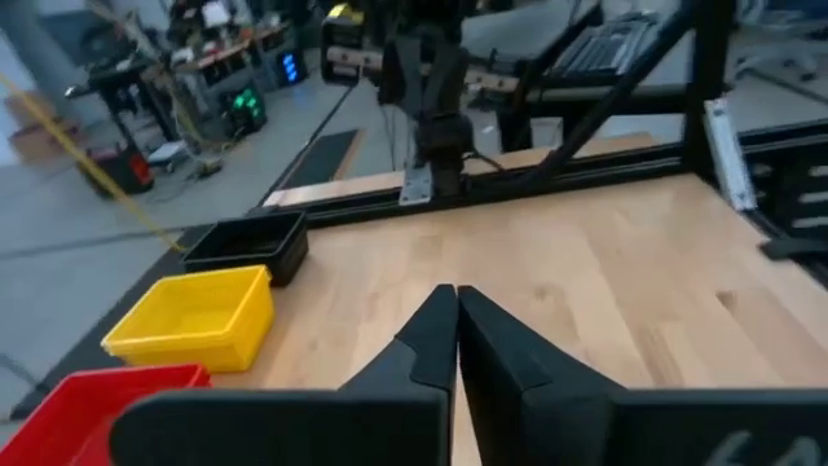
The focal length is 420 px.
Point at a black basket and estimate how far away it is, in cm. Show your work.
Pixel: (263, 240)
Edges: (186, 254), (308, 248)
Size in the image = √((308 − 186)² + (254 − 248)²) = 122 px
Real size ≈ 16.9 cm
Depth = focal length × real size / size in the image = 420 × 16.9 / 122 = 58.2 cm
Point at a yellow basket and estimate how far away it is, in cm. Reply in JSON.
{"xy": [199, 321], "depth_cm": 53.7}
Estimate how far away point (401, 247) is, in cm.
61.1
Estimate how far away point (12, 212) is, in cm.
388.2
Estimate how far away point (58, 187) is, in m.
4.326
